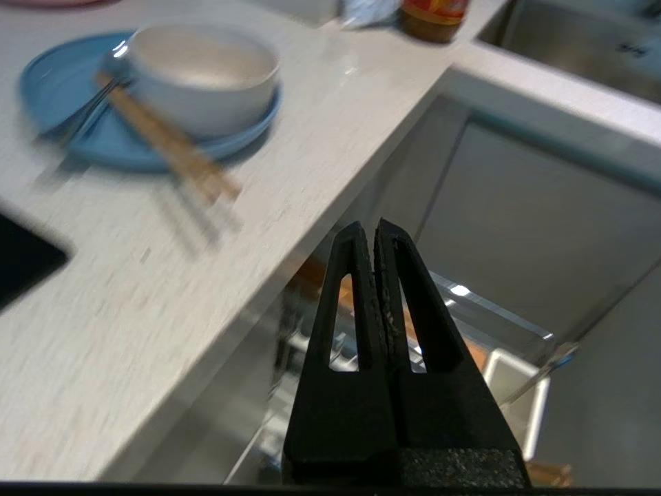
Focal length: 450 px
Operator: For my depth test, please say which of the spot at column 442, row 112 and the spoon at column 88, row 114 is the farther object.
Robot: The more distant is the spot at column 442, row 112.
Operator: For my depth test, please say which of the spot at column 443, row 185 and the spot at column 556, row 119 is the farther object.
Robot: The more distant is the spot at column 443, row 185.
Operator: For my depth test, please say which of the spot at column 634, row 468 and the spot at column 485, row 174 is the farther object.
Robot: The more distant is the spot at column 485, row 174.
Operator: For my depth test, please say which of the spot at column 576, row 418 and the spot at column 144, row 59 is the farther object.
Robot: The more distant is the spot at column 576, row 418.
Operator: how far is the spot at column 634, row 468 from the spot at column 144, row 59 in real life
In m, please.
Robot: My estimate is 0.558 metres.
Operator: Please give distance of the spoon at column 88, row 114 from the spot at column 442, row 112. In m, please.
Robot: It comes to 0.445 metres.
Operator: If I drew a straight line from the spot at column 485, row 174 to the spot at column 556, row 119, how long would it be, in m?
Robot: It's about 0.125 metres.
